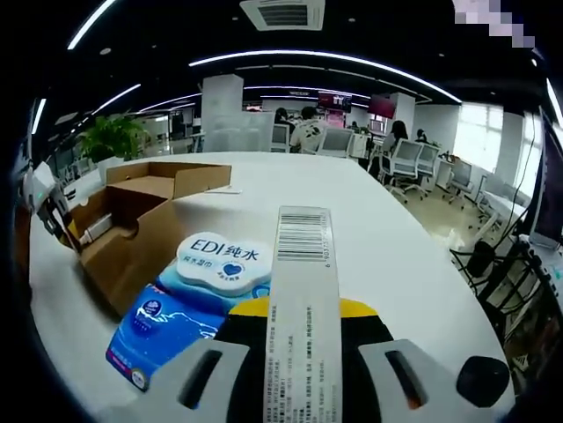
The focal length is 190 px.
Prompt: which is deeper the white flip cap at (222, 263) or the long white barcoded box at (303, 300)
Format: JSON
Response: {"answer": "white flip cap"}

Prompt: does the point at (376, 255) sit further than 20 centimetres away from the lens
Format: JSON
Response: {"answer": true}

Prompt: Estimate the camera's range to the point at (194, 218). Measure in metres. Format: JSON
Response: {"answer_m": 0.344}

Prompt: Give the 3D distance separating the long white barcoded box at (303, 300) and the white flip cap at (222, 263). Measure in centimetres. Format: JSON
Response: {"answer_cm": 11.3}

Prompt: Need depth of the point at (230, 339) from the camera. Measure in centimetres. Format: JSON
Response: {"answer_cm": 6.1}

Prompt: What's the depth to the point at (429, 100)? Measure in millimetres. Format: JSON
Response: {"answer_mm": 3592}

